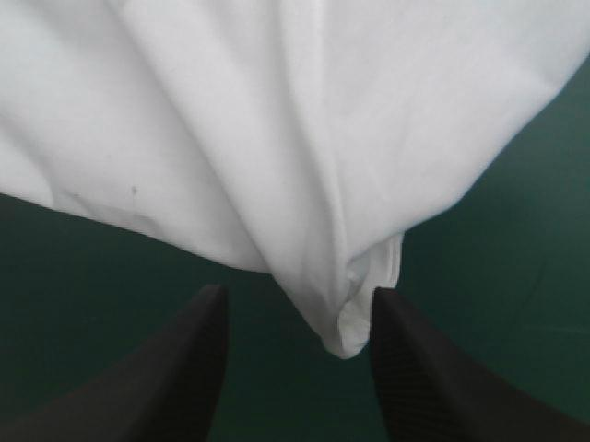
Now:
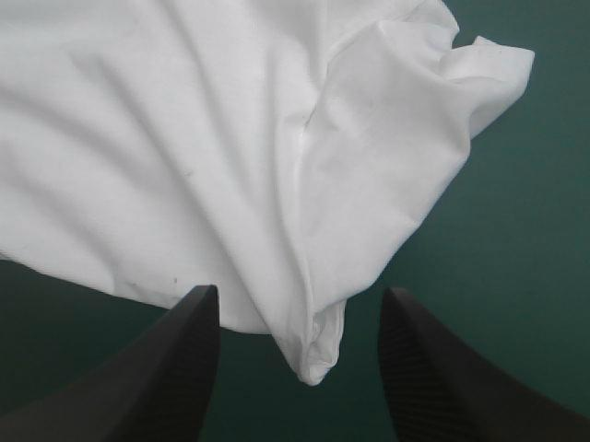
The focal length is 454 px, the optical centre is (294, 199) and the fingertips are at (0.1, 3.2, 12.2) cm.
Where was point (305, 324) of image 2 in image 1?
[333, 276]
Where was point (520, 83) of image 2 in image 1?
out of view
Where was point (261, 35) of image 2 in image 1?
out of view
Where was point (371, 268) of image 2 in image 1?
[456, 180]
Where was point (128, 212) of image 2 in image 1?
[53, 81]
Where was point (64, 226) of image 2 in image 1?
out of view
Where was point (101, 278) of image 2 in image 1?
[31, 184]
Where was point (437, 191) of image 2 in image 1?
out of view
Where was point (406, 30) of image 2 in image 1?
out of view
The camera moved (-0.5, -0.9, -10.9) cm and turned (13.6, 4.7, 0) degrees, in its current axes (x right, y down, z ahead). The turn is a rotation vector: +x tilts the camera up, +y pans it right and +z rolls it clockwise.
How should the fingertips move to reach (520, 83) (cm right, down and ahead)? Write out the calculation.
Match in image 1: out of view, so can't triangulate
Depth by eye: about 24.2 cm
Right of the camera: about 11.9 cm
Down from the camera: about -6.1 cm
From the fingertips = (right, down, depth) - fingertips = (11.9, -6.1, 24.2) - (0.1, 3.2, 12.2) = (11.8, -9.3, 12.0) cm
If I closed now, would that point be between the fingertips? no
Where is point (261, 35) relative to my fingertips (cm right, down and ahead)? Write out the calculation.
Match in image 1: out of view, so can't triangulate
Depth by eye: about 25.8 cm
Right of the camera = (x - centre x) * depth / focal length = (261 - 294) * 25.8 / 454 = -1.9 cm
Down from the camera = (y - centre y) * depth / focal length = (35 - 199) * 25.8 / 454 = -9.3 cm
From the fingertips = (right, down, depth) - fingertips = (-1.9, -9.3, 25.8) - (0.1, 3.2, 12.2) = (-2.0, -12.5, 13.6) cm
If I closed now, would that point be between the fingertips? no
